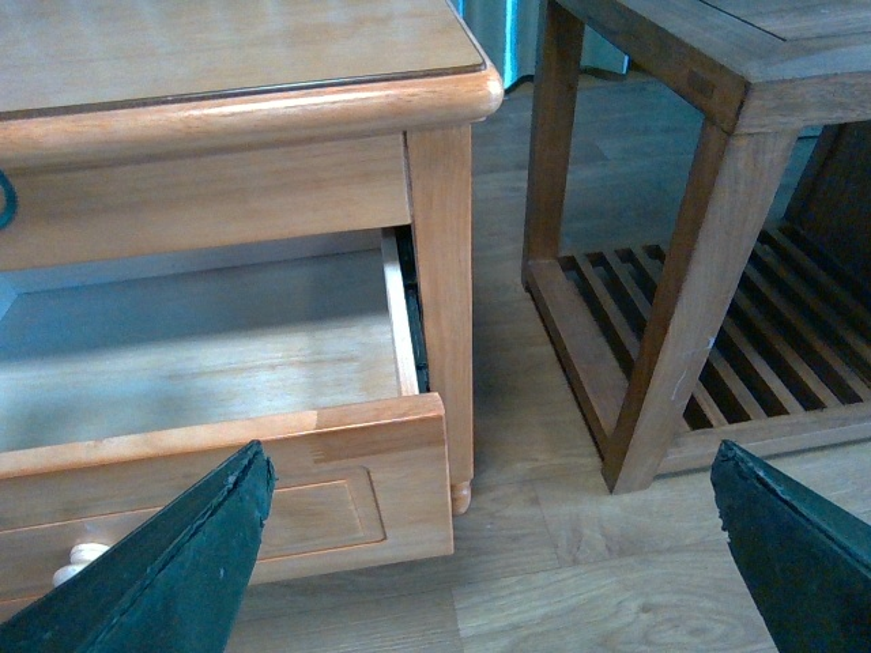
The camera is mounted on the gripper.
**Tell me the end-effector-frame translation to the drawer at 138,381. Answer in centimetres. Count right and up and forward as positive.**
(-23.2, -16.3, 25.4)

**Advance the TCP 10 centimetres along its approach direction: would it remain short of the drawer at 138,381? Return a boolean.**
true

